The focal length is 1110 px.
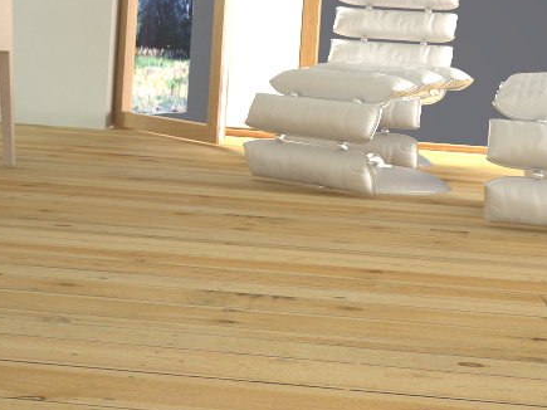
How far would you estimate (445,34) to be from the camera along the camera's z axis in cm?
491

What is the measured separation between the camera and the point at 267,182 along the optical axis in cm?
381

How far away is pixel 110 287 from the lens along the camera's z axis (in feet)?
6.91

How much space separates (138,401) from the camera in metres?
1.46

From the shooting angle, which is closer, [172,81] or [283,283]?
[283,283]

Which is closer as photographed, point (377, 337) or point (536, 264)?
point (377, 337)

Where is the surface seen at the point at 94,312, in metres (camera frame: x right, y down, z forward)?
(-0.29, 0.17, 1.91)

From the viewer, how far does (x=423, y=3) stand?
4988 mm

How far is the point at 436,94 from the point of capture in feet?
12.7

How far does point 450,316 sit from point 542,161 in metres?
1.11

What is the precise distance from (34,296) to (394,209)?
1535 millimetres

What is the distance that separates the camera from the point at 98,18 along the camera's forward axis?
18.3 ft

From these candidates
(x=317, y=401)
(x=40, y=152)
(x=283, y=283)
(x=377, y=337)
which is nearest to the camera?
(x=317, y=401)

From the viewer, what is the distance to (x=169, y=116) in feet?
17.5

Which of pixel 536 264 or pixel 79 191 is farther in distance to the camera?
pixel 79 191

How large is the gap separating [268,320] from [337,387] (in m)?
0.38

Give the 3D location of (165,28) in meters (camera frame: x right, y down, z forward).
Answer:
(-0.52, -0.84, 5.34)

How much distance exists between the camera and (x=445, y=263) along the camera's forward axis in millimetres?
2502

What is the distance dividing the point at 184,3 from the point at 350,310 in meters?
3.43

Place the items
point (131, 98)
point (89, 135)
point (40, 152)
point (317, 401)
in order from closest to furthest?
point (317, 401)
point (40, 152)
point (89, 135)
point (131, 98)

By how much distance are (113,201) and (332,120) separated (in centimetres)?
77

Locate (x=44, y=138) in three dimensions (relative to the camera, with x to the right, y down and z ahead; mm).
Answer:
(-983, -291, 4942)

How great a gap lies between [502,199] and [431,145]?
2.52 metres
